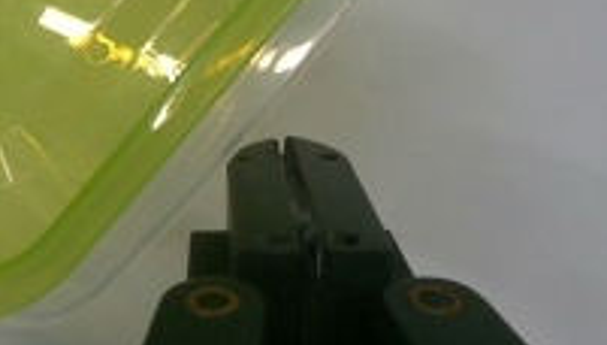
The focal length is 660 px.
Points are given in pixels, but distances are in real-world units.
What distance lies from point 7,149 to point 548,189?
13.1 centimetres

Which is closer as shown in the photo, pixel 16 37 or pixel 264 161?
pixel 264 161

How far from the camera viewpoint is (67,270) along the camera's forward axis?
14.4 cm

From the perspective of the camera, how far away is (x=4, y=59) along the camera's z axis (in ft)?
0.553

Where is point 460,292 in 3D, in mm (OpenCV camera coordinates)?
(17, 13, 77)

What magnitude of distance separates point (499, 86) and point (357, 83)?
0.105 feet

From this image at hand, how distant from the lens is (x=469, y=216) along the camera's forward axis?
0.493 feet

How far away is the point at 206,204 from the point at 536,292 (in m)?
0.076

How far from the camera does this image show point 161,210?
15.8 centimetres

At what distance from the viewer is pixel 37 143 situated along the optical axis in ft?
0.539

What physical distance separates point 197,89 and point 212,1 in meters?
0.029

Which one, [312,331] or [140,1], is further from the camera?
[140,1]

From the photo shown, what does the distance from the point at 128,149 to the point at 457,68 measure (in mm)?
80

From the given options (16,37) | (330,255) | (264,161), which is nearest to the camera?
(330,255)

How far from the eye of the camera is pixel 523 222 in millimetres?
150

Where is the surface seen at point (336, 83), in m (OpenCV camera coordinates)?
(0.007, -0.021, 0.158)

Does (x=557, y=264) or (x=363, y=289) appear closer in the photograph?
(x=363, y=289)

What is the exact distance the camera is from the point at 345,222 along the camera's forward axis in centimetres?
8.5

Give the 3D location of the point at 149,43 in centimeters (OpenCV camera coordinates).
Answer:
(-4.1, -3.4, 17.0)

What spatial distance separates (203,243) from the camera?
9.2 centimetres

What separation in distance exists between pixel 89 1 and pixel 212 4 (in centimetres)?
3.4

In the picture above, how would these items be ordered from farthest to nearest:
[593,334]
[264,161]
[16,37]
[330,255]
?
[16,37]
[593,334]
[264,161]
[330,255]

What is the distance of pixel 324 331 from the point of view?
3.13 inches
